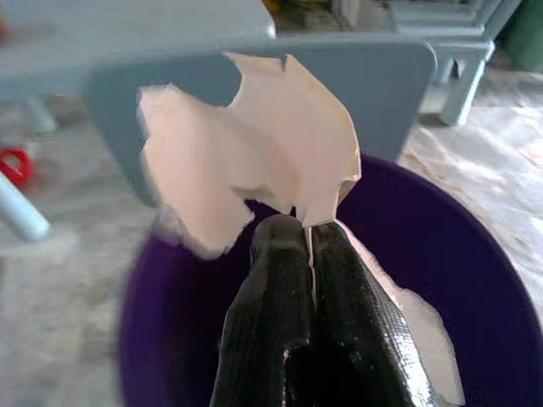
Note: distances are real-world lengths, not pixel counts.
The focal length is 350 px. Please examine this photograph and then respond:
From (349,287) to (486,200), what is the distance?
1.143 metres

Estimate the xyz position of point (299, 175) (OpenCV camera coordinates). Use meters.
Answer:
(0.009, -0.010, 0.116)

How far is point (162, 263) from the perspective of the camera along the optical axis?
264 mm

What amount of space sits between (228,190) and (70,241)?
971 millimetres

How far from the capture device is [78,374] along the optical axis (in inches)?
30.92

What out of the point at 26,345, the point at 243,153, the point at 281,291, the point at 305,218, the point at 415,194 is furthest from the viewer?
the point at 26,345

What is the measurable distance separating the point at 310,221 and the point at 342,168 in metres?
0.021

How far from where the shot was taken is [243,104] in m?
0.133

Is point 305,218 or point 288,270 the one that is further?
point 305,218

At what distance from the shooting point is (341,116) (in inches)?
4.27

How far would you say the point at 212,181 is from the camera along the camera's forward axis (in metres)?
0.129

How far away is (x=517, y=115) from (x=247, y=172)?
4.889ft

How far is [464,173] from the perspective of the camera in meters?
1.078

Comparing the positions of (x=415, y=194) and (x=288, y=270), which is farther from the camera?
(x=415, y=194)

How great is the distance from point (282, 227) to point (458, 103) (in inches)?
53.04

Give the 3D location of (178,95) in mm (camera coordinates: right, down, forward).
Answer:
(-37, -43, 137)

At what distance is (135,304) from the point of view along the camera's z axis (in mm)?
235

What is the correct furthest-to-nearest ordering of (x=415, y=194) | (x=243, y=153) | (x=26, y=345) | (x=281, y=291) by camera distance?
(x=26, y=345) > (x=415, y=194) > (x=243, y=153) > (x=281, y=291)

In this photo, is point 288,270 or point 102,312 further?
point 102,312

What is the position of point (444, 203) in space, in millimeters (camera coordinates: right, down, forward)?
(149, 0, 297)

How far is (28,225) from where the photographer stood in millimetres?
881

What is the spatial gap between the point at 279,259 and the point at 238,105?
0.082 meters

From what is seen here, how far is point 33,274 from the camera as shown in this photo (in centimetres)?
88.8
